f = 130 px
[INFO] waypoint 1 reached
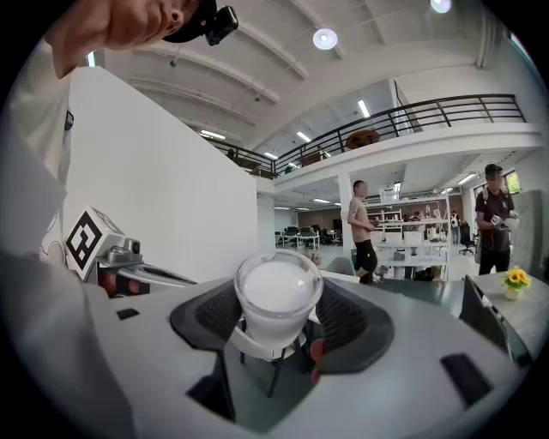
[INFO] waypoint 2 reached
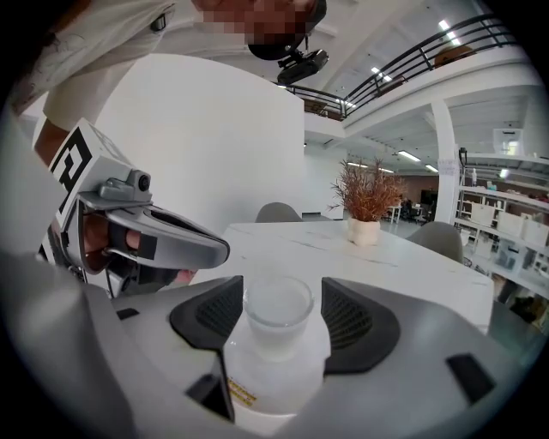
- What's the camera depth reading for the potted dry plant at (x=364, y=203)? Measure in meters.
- 0.32 metres
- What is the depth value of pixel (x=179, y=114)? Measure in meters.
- 0.76 metres
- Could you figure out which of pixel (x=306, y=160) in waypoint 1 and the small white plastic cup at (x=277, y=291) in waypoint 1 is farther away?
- pixel (x=306, y=160) in waypoint 1
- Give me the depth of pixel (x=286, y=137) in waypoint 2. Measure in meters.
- 1.27 metres
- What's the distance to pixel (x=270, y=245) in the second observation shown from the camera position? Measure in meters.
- 0.38 metres
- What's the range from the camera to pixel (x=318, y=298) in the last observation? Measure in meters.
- 0.18 metres
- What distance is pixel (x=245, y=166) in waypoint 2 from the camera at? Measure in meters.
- 1.12 metres
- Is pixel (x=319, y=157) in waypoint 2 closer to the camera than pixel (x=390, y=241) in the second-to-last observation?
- no
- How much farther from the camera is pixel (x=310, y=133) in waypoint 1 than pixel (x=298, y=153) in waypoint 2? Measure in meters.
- 3.87 metres
